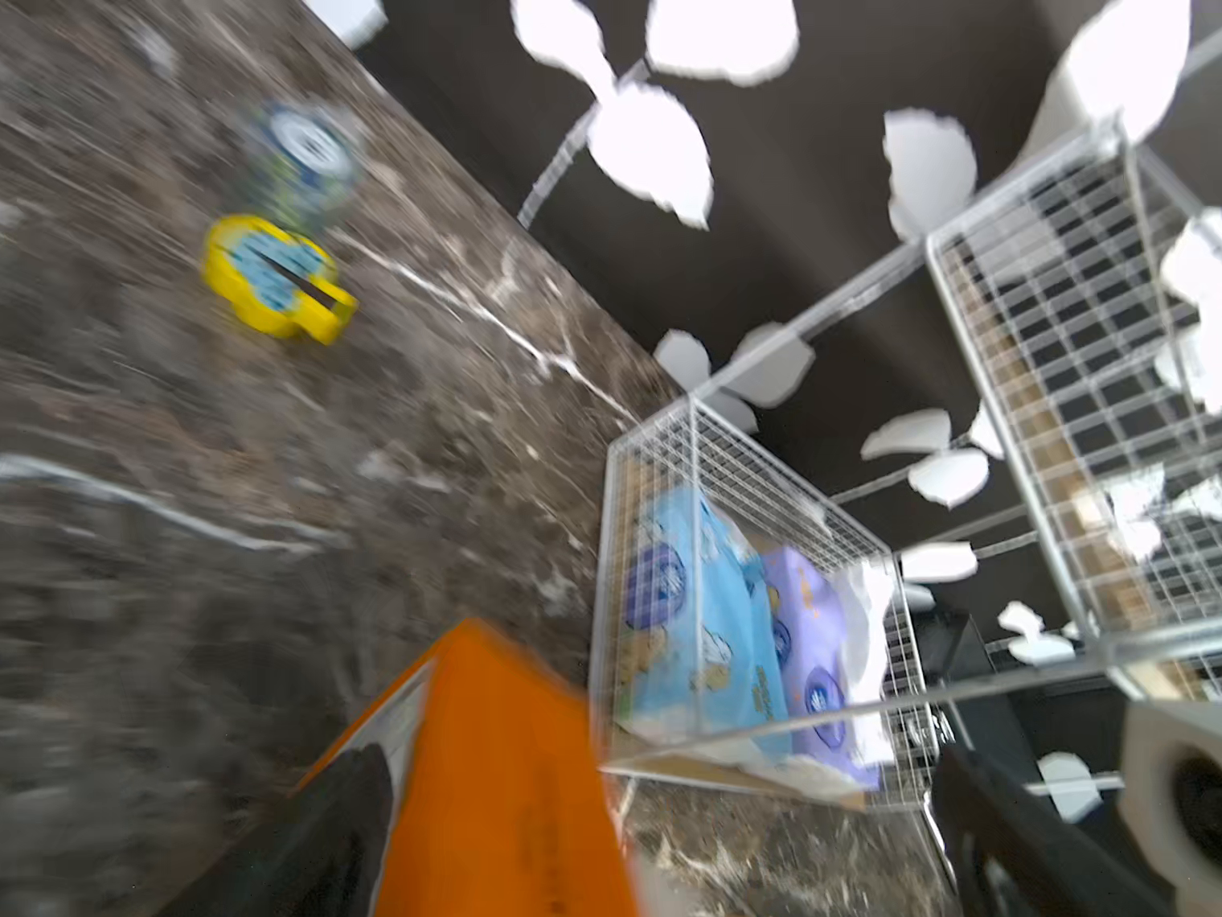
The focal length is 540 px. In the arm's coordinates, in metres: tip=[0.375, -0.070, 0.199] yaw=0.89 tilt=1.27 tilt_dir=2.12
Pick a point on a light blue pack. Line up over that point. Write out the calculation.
Light blue pack: at (690, 602)
Spot straight below the gripper: (300, 845)
Error right in the picture ≈ 0.132 m
Error up in the picture ≈ 0.107 m
Picture right, in the arm's axes = (cos(yaw), sin(yaw)) = (cos(0.89), sin(0.89)) = (0.629, 0.777)
Picture up, in the arm's axes = (-sin(yaw), cos(yaw)) = (-0.777, 0.629)
Move = error right · picture right + error up · picture up = 0.132 · (0.629, 0.777) + 0.107 · (-0.777, 0.629) = (0.000, 0.170) m
Goal = tip + move = (0.375, -0.070) + (0.000, 0.170) = (0.375, 0.100) m
Length of the move = √(0.000² + 0.170²) = 0.170 m
Lined up already (within 0.02 m)? 0.170 ≥ 0.02, so no
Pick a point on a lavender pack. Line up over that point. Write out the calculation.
Lavender pack: at (806, 651)
Spot straight below the gripper: (300, 845)
Error right in the picture ≈ 0.237 m
Error up in the picture ≈ 0.107 m
Picture right, in the arm's axes = (cos(yaw), sin(yaw)) = (cos(0.89), sin(0.89)) = (0.629, 0.777)
Picture up, in the arm's axes = (-sin(yaw), cos(yaw)) = (-0.777, 0.629)
Move = error right · picture right + error up · picture up = 0.237 · (0.629, 0.777) + 0.107 · (-0.777, 0.629) = (0.066, 0.251) m
Goal = tip + move = (0.375, -0.070) + (0.066, 0.251) = (0.441, 0.181) m
Length of the move = √(0.066² + 0.251²) = 0.260 m
Lined up already (within 0.02 m)? 0.260 ≥ 0.02, so no
